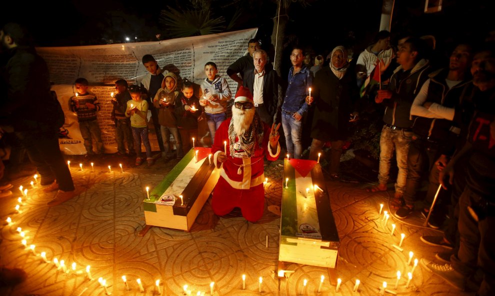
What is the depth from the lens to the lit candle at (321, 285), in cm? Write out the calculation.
Opposite edges: (323, 275), (319, 292)
True span across the view ≈ 21.4 cm
Apparent span = √((323 - 319)² + (292 - 275)²) = 17 px
Focal length ≈ 250 px
Distance = focal length × true span / apparent span = 250 × 21.4 / 17 = 314.7 cm
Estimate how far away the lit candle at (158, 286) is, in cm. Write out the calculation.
Opposite edges: (157, 279), (159, 295)
True span across the view ≈ 18.7 cm
Apparent span = √((159 - 157)² + (295 - 279)²) = 16 px
Distance = focal length × true span / apparent span = 250 × 18.7 / 16 = 292.2 cm
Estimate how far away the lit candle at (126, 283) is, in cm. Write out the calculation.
Opposite edges: (123, 275), (128, 290)
True span across the view ≈ 19.1 cm
Apparent span = √((128 - 123)² + (290 - 275)²) = 16 px
Distance = focal length × true span / apparent span = 250 × 19.1 / 16 = 298.4 cm
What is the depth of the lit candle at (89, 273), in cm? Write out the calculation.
Opposite edges: (88, 265), (89, 280)
True span across the view ≈ 18.9 cm
Apparent span = √((89 - 88)² + (280 - 265)²) = 15 px
Distance = focal length × true span / apparent span = 250 × 18.9 / 15 = 315.0 cm
